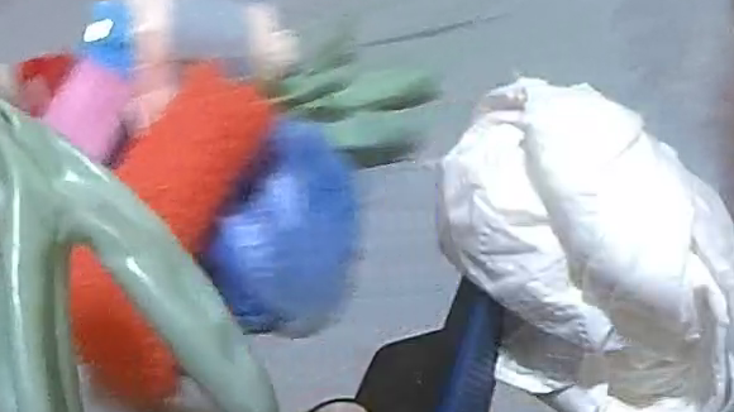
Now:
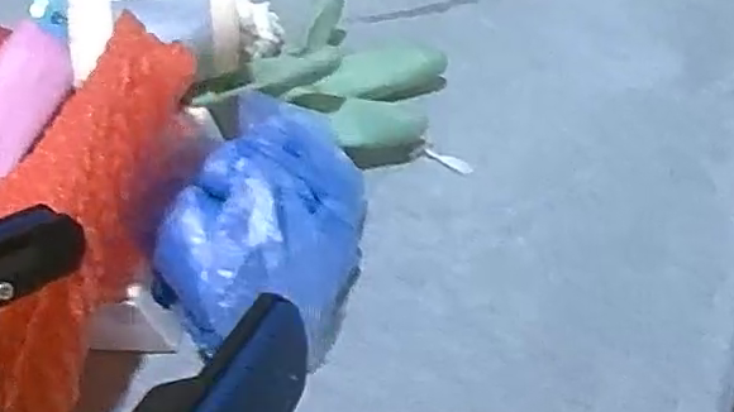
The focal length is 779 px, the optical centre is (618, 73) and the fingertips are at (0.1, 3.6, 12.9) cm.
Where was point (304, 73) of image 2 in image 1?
[319, 89]
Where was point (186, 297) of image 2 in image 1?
[232, 274]
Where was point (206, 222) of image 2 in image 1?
[250, 213]
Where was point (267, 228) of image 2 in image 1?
[293, 217]
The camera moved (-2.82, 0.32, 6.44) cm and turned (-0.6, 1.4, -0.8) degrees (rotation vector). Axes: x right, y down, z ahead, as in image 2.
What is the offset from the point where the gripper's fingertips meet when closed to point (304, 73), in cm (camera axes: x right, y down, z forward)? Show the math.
In image 1: (319, 89)
Lens distortion: too large to triangulate
Depth ≈ 31.8 cm
Right of the camera ≈ -13.6 cm
Down from the camera ≈ 0.0 cm
Offset = (right, down, depth) − fingertips = (-13.6, 0.0, 31.8) − (0.1, 3.6, 12.9) = (-13.7, -3.6, 18.9) cm
Between the fingers? no
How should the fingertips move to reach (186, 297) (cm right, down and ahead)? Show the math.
In image 1: (232, 274)
Lens distortion: too large to triangulate
Depth ≈ 20.6 cm
Right of the camera ≈ -13.3 cm
Down from the camera ≈ 6.9 cm
Offset = (right, down, depth) − fingertips = (-13.3, 6.9, 20.6) − (0.1, 3.6, 12.9) = (-13.4, 3.3, 7.7) cm
Between the fingers? no
